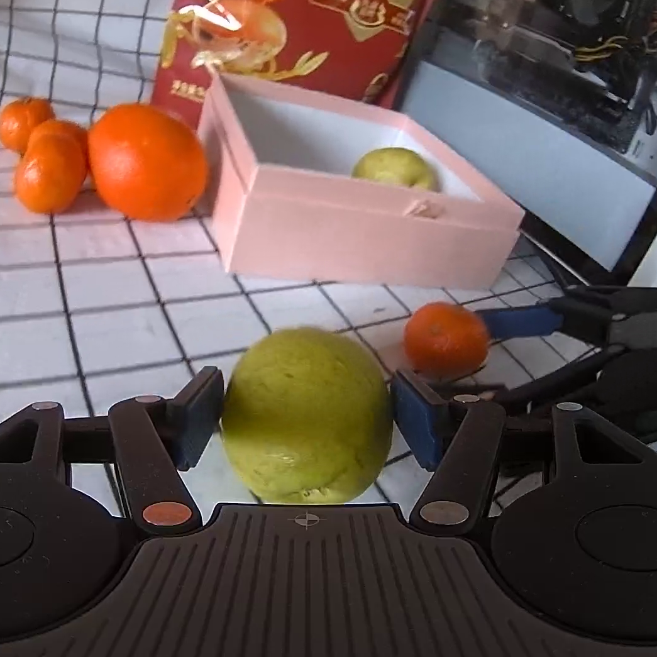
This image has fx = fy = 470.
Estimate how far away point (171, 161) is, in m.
0.250
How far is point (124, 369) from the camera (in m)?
0.187
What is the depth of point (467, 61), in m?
0.514
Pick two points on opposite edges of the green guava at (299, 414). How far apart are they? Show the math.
Physical span ≈ 4.7 cm
Endpoints: (223, 413), (391, 416)
Span in pixels = √((391 - 223)² + (416 - 413)²) = 168 px
